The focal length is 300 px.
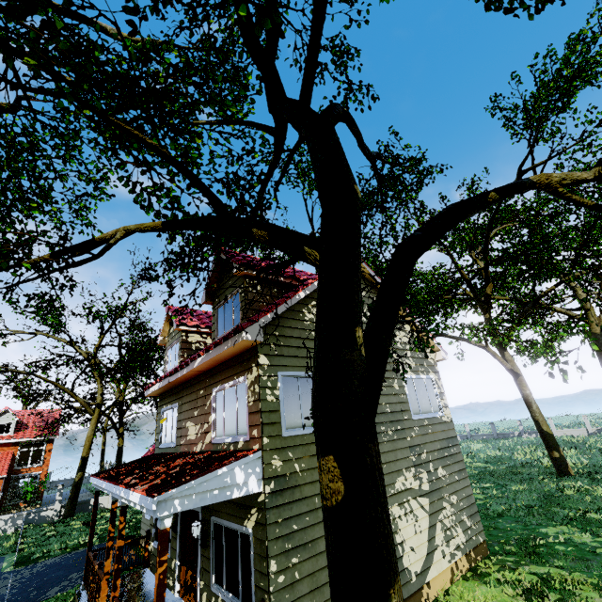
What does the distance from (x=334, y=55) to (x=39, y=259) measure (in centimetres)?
696

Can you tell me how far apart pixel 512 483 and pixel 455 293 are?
13.7m

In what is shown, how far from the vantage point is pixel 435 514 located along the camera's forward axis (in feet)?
28.1

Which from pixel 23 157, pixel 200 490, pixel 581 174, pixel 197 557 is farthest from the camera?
pixel 23 157

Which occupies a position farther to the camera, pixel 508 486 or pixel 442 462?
pixel 508 486

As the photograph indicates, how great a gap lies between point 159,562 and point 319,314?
514cm

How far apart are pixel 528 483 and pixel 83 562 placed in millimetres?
21933

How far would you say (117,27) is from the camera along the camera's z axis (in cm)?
287

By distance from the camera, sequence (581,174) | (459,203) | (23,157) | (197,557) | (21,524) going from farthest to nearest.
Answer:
1. (21,524)
2. (23,157)
3. (197,557)
4. (581,174)
5. (459,203)

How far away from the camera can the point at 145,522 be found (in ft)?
46.3

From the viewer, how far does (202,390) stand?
29.6 feet

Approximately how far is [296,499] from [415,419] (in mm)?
5058

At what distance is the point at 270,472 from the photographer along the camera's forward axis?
238 inches

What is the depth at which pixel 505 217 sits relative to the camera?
885 inches

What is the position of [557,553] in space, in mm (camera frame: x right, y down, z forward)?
(7631, 7519, 8961)

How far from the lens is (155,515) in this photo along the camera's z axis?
4703 millimetres

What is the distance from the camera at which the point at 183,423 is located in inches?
386

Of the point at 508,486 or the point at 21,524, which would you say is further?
the point at 21,524

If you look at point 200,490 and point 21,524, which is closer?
point 200,490

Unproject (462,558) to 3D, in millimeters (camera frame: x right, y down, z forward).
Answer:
(4610, 7352, 8602)

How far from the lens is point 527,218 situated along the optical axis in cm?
2119

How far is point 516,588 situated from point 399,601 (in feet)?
31.2

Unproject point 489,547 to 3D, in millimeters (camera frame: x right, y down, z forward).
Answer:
(6143, 8043, 9805)
